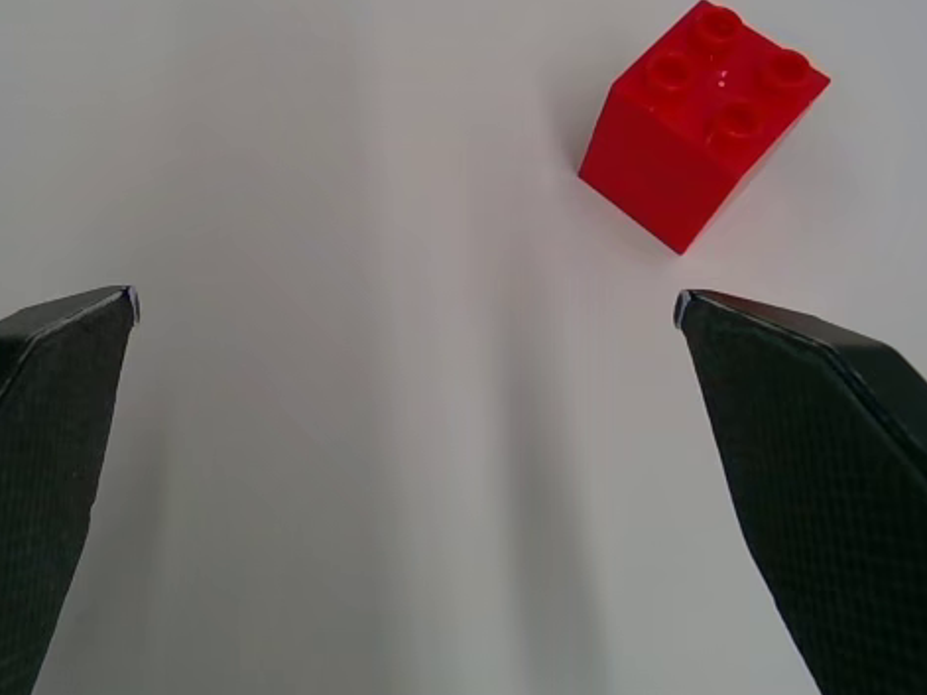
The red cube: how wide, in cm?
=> Around 3.0 centimetres, I'd say.
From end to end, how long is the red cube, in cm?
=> It's 4.4 centimetres long.
